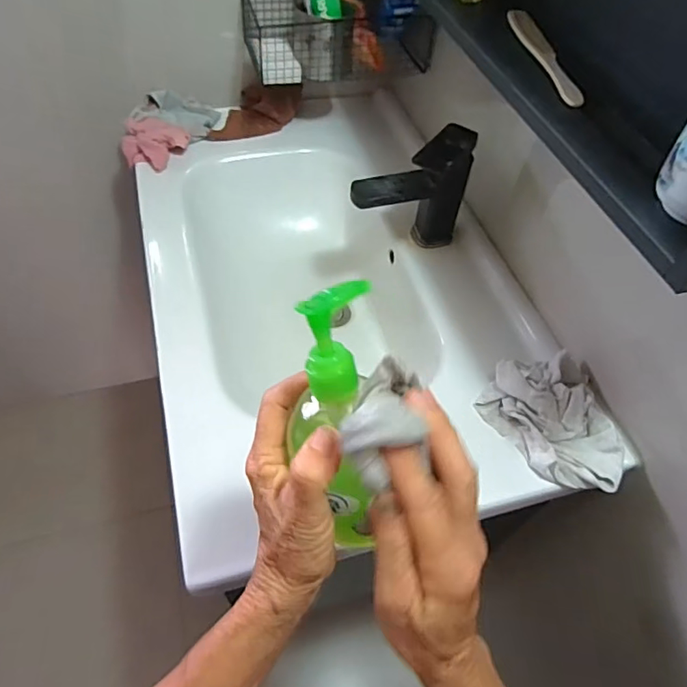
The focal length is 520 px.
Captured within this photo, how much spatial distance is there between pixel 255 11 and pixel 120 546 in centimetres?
135.3

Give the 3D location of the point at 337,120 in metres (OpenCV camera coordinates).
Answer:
(-0.011, -0.404, 0.950)

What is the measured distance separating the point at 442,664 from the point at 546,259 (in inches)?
20.02

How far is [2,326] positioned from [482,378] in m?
1.352

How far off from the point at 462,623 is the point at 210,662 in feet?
0.460

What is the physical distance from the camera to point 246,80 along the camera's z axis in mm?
907

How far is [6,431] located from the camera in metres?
1.456

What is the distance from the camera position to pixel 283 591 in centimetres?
28.8

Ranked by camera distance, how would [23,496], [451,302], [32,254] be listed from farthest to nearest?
[23,496] > [32,254] > [451,302]

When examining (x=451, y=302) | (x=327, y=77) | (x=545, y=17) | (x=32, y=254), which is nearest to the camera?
(x=545, y=17)

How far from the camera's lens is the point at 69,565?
1.436 m

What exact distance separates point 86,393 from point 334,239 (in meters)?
0.985

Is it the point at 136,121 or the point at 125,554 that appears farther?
the point at 125,554

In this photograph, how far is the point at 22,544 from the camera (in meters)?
1.422

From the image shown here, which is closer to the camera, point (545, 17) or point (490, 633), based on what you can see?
point (545, 17)

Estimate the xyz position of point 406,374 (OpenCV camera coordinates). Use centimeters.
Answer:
(3.4, 1.7, 28.2)

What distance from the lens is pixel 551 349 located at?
644mm

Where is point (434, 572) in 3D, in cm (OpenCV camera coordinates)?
(4.4, 11.2, 25.7)

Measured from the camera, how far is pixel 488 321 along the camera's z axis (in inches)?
27.57

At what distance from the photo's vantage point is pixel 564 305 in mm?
635

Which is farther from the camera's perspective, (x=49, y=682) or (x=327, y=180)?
(x=49, y=682)

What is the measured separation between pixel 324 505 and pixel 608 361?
17.27 inches

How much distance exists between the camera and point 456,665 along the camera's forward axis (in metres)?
0.270
